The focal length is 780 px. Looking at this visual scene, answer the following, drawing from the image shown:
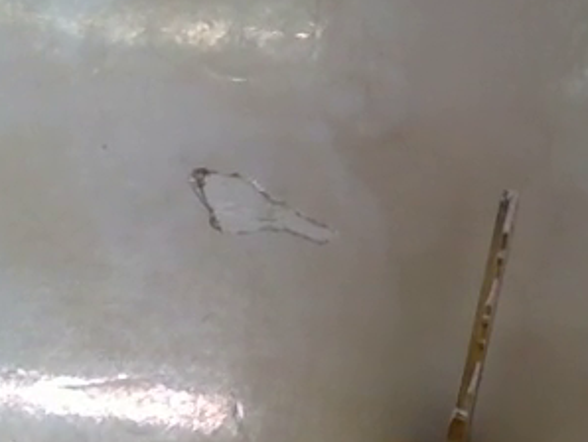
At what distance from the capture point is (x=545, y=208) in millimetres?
83

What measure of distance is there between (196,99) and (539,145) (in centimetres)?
3.8

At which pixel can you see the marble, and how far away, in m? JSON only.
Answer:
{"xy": [253, 204], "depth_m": 0.090}

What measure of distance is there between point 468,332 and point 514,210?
0.01 metres

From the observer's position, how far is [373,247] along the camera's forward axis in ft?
0.29

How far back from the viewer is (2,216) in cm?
9.6

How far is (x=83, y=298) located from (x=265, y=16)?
4.0cm

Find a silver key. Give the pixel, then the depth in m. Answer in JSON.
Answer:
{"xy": [486, 308], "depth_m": 0.087}

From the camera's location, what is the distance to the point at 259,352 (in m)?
0.09

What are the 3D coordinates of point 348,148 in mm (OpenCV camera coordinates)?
(6, -8, 86)

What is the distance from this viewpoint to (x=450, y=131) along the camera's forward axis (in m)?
0.08

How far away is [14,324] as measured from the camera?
0.327 ft

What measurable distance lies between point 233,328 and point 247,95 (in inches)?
1.08

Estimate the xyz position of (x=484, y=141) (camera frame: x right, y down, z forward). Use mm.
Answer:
(21, -9, 83)

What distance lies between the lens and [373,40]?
0.270 ft

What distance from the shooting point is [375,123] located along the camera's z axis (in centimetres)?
8.5
